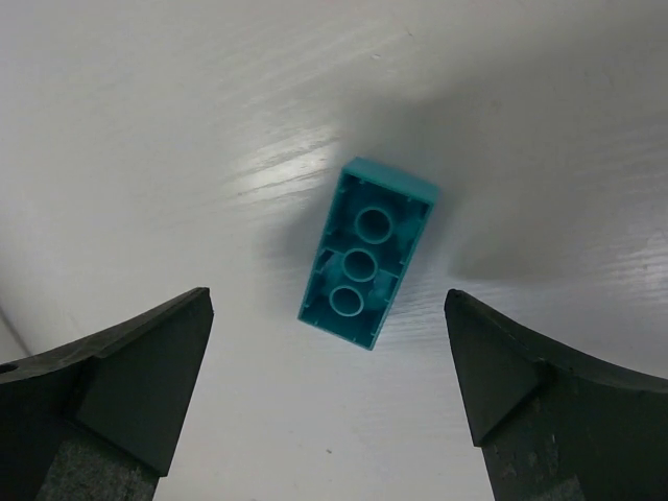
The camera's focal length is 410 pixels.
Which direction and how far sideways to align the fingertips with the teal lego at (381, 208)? I'd say 19 mm right.
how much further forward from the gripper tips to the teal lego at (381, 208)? Still 18 mm.
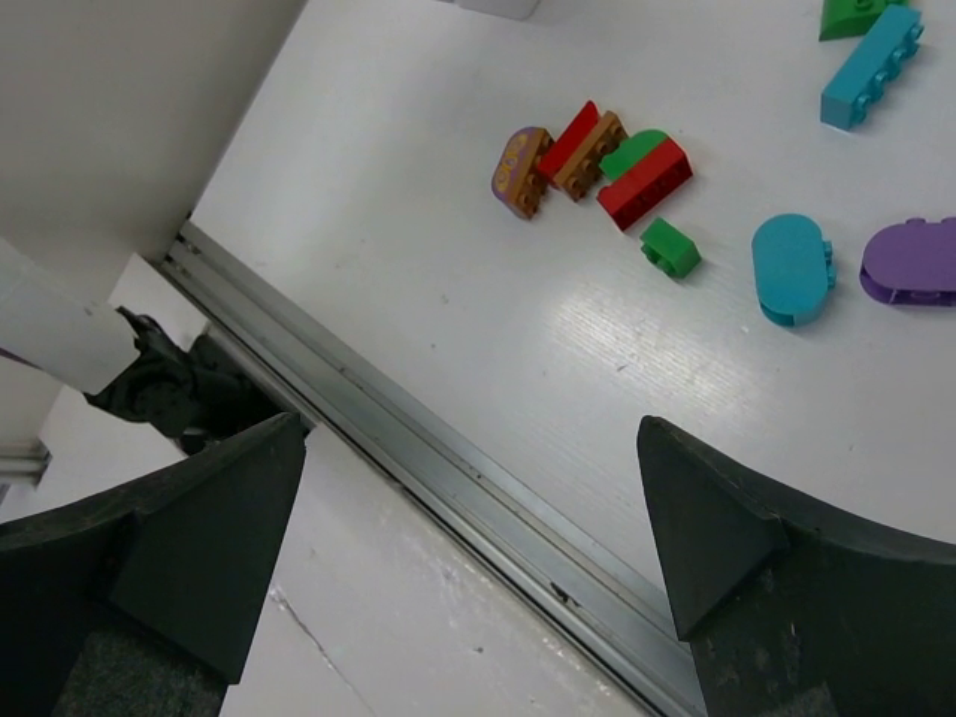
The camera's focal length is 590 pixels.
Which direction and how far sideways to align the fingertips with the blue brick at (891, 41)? I'd say 240 mm right.
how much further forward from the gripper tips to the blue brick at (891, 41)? Still 283 mm.
